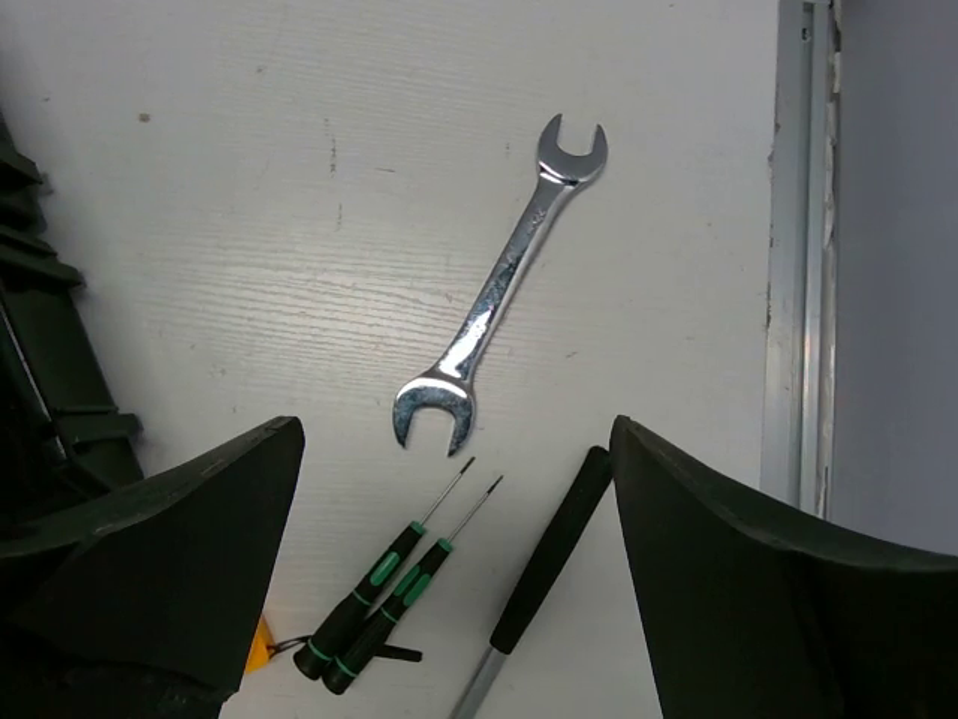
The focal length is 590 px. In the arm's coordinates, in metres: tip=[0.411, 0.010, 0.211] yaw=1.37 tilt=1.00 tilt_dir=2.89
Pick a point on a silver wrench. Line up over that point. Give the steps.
Silver wrench: pixel (443, 388)
Going straight down, the gripper lands at: (442, 432)
Gap right in the image: about 0.000 m
Gap up in the image: about 0.025 m
Image right, in the arm's axes = (cos(yaw), sin(yaw)) = (cos(1.37), sin(1.37)) = (0.199, 0.980)
Image up, in the arm's axes = (-sin(yaw), cos(yaw)) = (-0.980, 0.199)
Move = gap right * image right + gap up * image up = 0.000 * (0.199, 0.980) + 0.025 * (-0.980, 0.199) = (-0.025, 0.005) m
Target = tip + move = (0.411, 0.010) + (-0.025, 0.005) = (0.386, 0.015) m
Distance to move = sqrt((-0.025)^2 + 0.005^2) = 0.025 m
Lined up before the move (within 0.02 m)? 0.025 >= 0.02, so no
